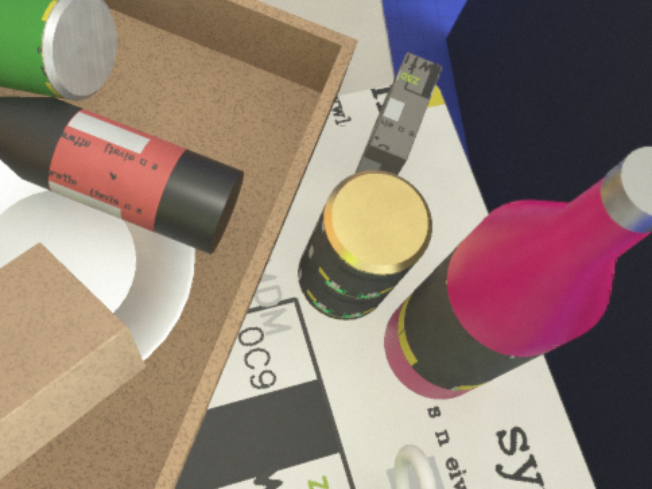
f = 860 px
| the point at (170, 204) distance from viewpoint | 54.3 cm. |
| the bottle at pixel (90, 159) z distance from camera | 54.2 cm. |
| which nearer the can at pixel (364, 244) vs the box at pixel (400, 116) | The can. |
